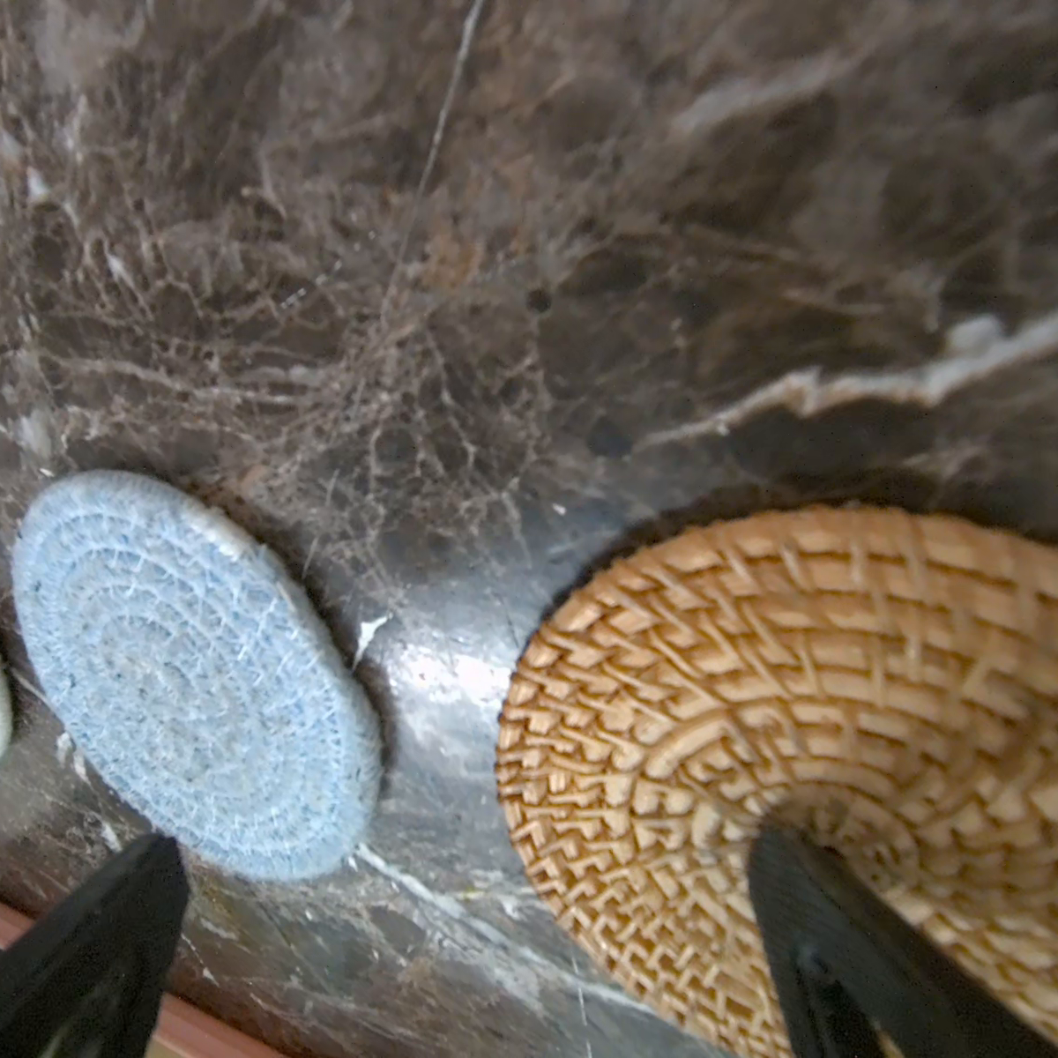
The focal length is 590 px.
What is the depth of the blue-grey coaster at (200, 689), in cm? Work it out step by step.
True span: about 10.3 cm
Opposite edges: (64, 479), (325, 871)
Apparent span = sqrt((325 - 64)^2 + (871 - 479)^2) = 471 px
Distance from the camera = focal length * true span / apparent span = 590 * 10.3 / 471 = 12.9 cm
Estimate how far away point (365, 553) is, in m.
0.112
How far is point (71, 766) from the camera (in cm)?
19.5
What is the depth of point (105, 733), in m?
0.163
